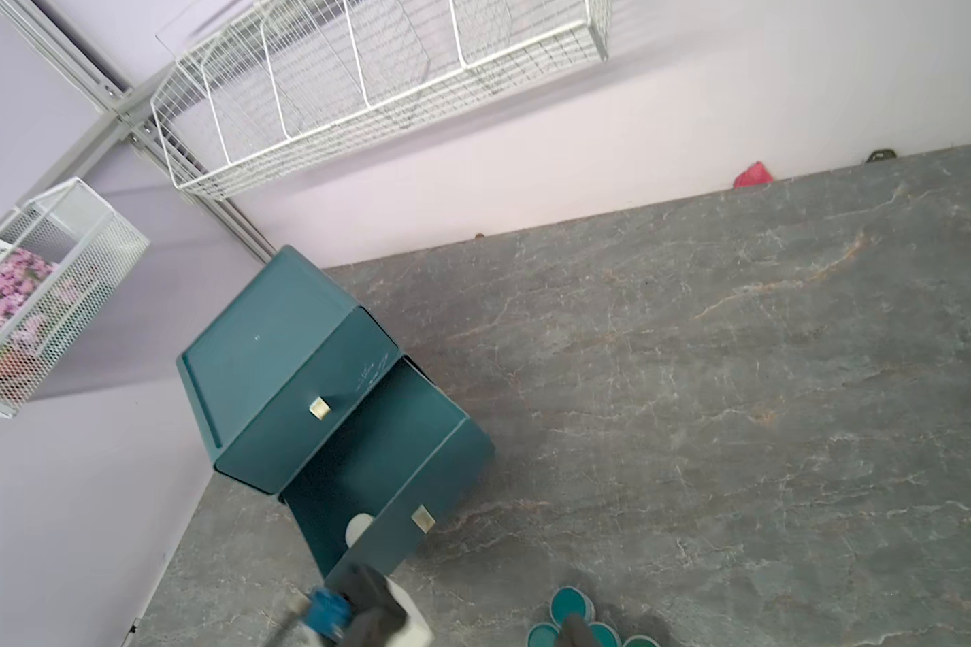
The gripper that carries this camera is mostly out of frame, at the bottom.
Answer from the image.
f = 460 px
required lateral move for the open teal drawer near (450,480) = Left
axial distance tip to the open teal drawer near (450,480) = 10.7 inches
